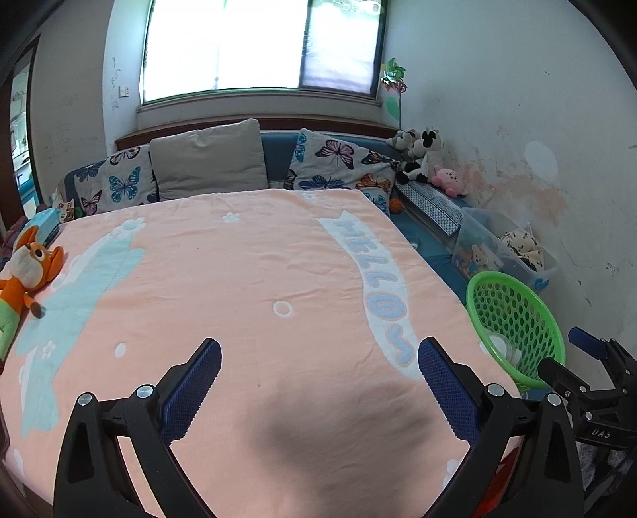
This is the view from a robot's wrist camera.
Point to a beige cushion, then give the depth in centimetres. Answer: 206,159, 102.2 cm
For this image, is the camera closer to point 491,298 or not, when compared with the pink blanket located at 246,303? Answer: no
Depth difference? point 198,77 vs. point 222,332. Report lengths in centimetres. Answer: That's about 105.5 cm.
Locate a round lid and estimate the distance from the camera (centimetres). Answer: I don't see the round lid anywhere in the frame.
